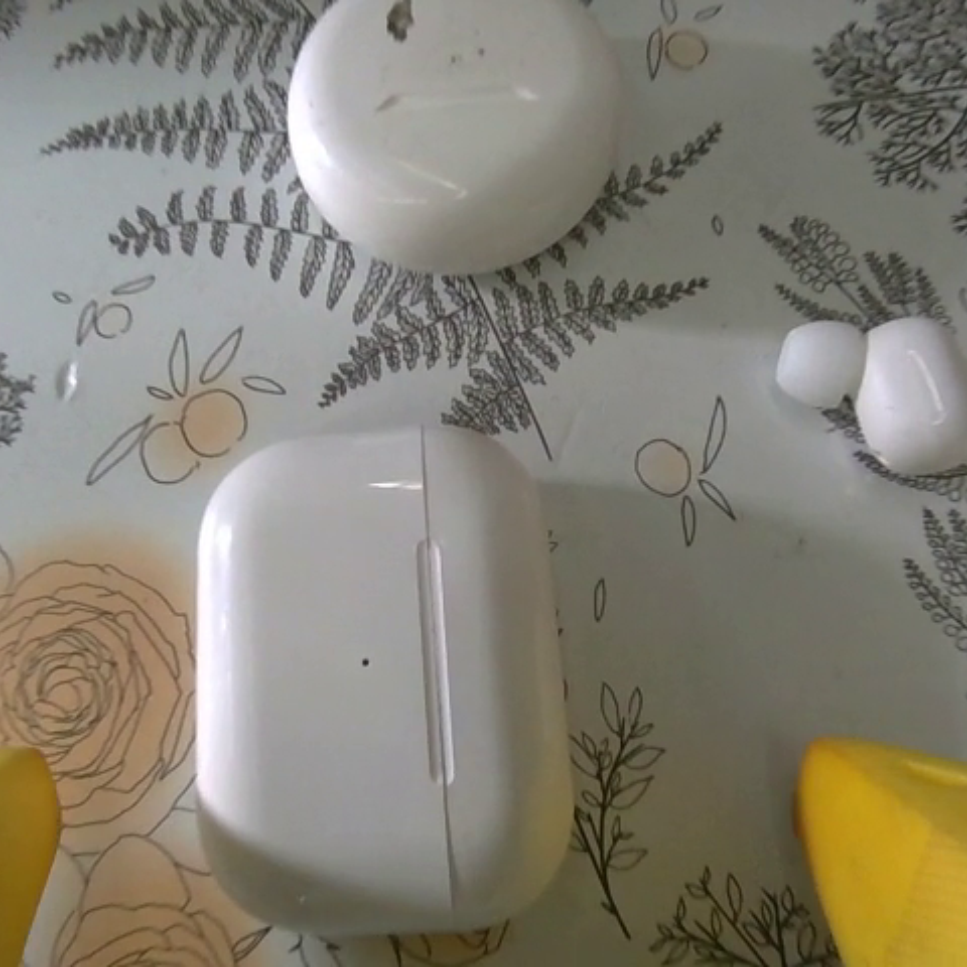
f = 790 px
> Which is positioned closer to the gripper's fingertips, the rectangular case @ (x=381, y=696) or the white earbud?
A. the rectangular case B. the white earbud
A.
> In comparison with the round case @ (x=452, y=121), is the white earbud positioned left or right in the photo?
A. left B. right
B.
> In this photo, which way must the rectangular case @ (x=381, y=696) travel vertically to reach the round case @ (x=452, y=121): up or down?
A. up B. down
A.
